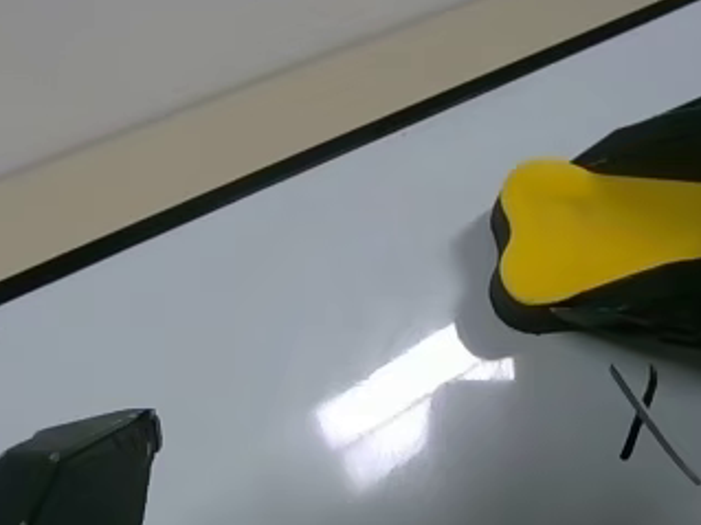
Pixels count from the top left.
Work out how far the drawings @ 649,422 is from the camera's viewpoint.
18.2cm

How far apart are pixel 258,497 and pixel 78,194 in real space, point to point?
31.8cm

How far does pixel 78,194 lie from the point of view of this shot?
44.5cm

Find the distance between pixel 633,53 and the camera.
22.9cm

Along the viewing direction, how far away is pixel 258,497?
16.0cm

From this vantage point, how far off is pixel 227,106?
49.8cm

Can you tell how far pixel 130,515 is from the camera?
9.5cm

